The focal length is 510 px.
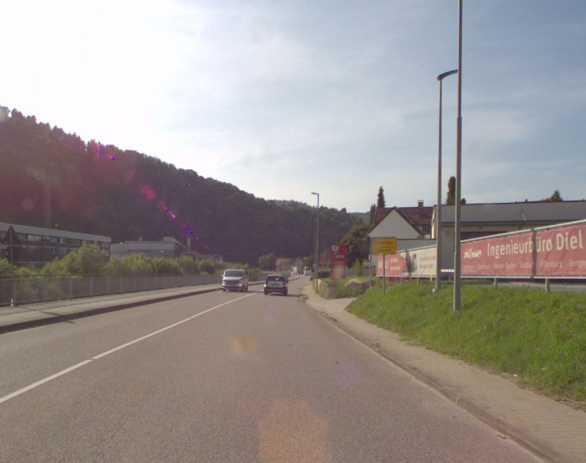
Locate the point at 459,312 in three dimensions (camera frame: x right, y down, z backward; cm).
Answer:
(352, 176, -1141)

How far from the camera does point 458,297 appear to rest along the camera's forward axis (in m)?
11.7

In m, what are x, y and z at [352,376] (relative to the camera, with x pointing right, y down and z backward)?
(0.83, 2.09, -7.42)

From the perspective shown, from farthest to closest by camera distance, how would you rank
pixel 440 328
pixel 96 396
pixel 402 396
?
pixel 440 328
pixel 402 396
pixel 96 396

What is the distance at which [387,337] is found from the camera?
11805 mm

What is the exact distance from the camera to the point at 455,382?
22.4 ft

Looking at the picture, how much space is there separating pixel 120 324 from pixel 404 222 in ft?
195

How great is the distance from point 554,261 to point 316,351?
4.75 metres

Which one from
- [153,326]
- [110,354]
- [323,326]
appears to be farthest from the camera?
[323,326]

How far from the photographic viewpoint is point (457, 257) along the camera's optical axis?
11698mm

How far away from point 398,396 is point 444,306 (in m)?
6.49

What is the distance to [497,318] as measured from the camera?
952cm

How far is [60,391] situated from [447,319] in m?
8.31

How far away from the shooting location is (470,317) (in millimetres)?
10599

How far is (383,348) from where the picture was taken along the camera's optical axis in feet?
32.7

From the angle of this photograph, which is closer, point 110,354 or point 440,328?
point 110,354

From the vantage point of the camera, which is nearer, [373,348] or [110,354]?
[110,354]

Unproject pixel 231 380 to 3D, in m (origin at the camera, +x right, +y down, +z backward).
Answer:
(-0.88, 2.03, -6.83)

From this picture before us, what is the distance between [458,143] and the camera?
11.9m

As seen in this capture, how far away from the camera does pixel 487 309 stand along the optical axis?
10.5 metres

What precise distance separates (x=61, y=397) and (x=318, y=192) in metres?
37.8

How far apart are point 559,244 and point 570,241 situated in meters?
0.30

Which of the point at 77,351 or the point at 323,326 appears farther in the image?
the point at 323,326
